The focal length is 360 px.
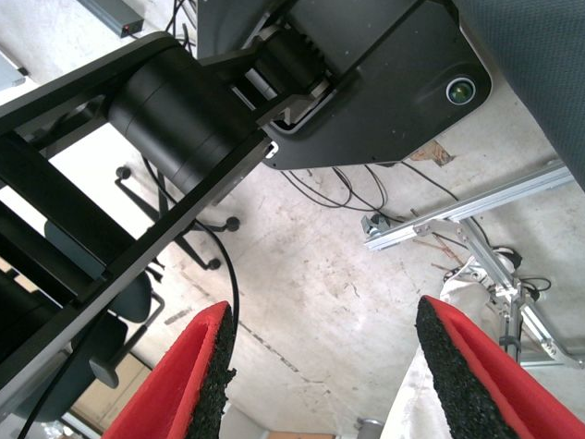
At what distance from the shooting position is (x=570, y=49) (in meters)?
0.10

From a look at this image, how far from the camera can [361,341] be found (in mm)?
1875

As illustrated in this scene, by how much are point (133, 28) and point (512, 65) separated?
141.7 cm

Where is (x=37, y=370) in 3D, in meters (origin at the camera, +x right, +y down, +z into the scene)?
(-0.182, 0.107, 0.250)

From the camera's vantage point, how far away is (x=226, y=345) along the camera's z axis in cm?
8.7

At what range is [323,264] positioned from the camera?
64.61 inches

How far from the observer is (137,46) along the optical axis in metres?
0.36

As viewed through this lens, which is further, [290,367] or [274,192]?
[290,367]

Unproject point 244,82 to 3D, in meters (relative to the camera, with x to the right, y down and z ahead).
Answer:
(-0.090, -0.257, 0.674)

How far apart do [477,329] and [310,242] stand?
1.51 meters

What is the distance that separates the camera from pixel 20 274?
0.33 m

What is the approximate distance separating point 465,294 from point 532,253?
0.800ft

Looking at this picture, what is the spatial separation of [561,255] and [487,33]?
1247mm

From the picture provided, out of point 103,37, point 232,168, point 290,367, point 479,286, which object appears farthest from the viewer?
point 290,367

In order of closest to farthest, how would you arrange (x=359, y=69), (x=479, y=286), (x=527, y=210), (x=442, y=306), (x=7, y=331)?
(x=442, y=306), (x=7, y=331), (x=359, y=69), (x=527, y=210), (x=479, y=286)

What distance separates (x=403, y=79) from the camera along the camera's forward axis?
718mm

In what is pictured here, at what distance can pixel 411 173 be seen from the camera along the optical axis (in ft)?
3.80

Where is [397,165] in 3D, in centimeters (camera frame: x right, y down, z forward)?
(34.4, -17.5, 116.6)

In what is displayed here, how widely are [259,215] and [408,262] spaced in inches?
26.79

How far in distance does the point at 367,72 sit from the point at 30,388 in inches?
28.78

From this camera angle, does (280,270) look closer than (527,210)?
No

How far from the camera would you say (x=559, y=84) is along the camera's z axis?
108 millimetres

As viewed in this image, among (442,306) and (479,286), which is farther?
(479,286)
